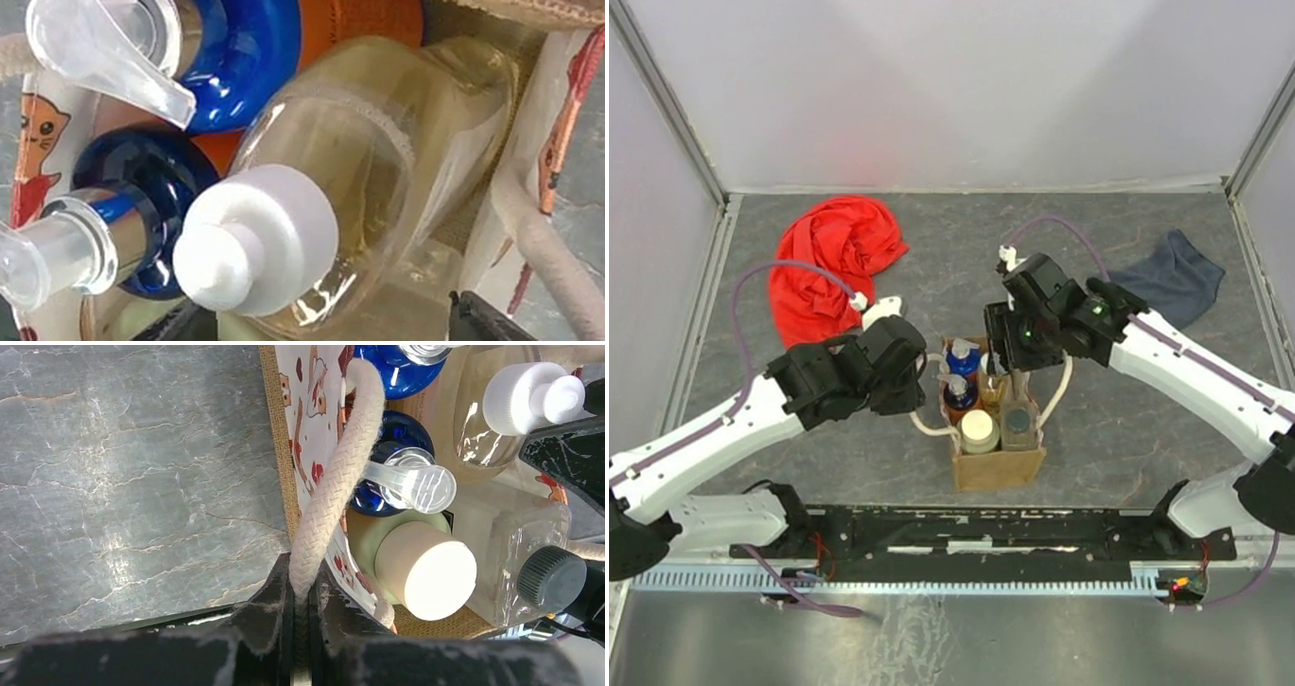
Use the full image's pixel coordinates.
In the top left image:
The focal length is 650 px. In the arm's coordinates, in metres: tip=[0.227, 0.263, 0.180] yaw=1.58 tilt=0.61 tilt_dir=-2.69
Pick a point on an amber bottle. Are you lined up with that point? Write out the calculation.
Amber bottle: pixel (381, 157)
Going straight down, the gripper lands at: (439, 159)
Error right in the image ~ 0.008 m (measured parallel to the ground, though from here the point appears left of the landing spot)
Error up in the image ~ 0.034 m
Image right, in the arm's axes = (cos(yaw), sin(yaw)) = (cos(1.58), sin(1.58)) = (-0.009, 1.000)
Image up, in the arm's axes = (-sin(yaw), cos(yaw)) = (-1.000, -0.009)
Move = error right * image right + error up * image up = 0.008 * (-0.009, 1.000) + 0.034 * (-1.000, -0.009) = (-0.034, 0.008) m
New position = tip + move = (0.227, 0.263) + (-0.034, 0.008) = (0.193, 0.271) m
Length of the move = sqrt((-0.034)**2 + 0.008**2) = 0.035 m
Lined up (within 0.02 m)? 0.035 >= 0.02, so no
